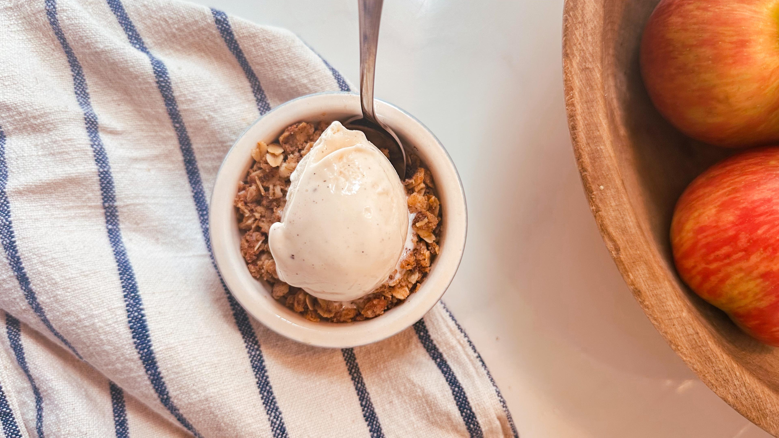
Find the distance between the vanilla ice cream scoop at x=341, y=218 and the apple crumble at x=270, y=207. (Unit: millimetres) Roughly 42 mm.
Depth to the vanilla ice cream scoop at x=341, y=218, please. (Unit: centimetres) 19.5 cm or so.
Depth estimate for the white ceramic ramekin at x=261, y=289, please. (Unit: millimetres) Its depth is about 220 mm.
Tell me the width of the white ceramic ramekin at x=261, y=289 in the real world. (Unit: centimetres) Probably around 9.6 cm.
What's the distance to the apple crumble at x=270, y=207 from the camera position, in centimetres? I'd say 22.4 cm.
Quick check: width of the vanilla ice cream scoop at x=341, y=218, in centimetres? It measures about 5.9 cm.
